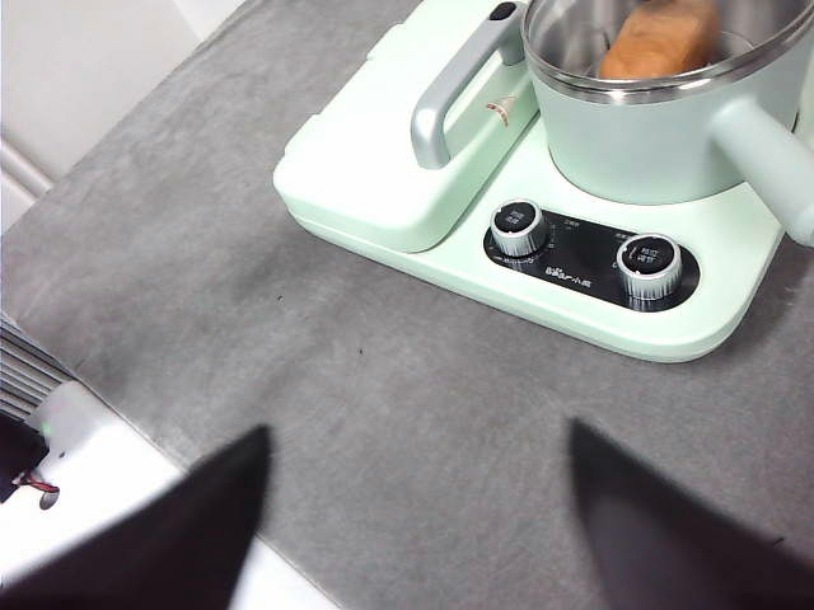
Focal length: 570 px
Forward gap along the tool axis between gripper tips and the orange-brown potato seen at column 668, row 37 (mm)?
240
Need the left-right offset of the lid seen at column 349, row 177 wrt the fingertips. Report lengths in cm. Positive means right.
-5.0
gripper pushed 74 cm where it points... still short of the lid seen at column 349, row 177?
nope
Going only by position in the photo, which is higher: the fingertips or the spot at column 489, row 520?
the fingertips
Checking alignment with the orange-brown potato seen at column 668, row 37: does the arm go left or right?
right
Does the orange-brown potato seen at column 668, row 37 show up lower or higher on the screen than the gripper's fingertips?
higher
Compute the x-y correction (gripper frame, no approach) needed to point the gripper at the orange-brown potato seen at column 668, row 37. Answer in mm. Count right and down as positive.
136, -94
